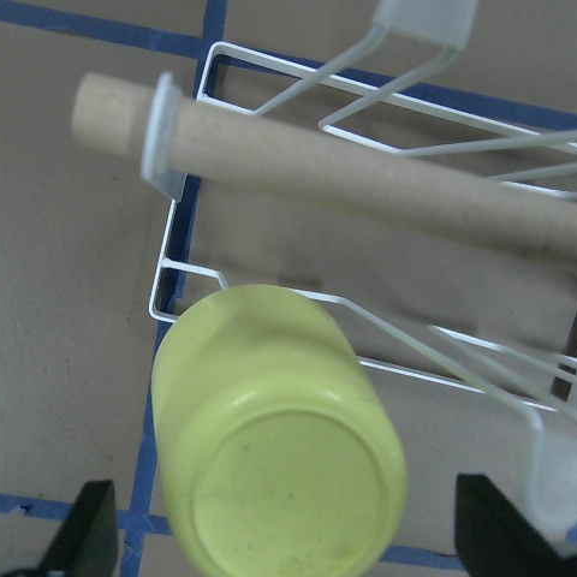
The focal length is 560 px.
(1) Where do I need to move, side to side and up and down, to be pointing at the wooden rod?
Solution: left: 0.8 centimeters, up: 8.8 centimeters
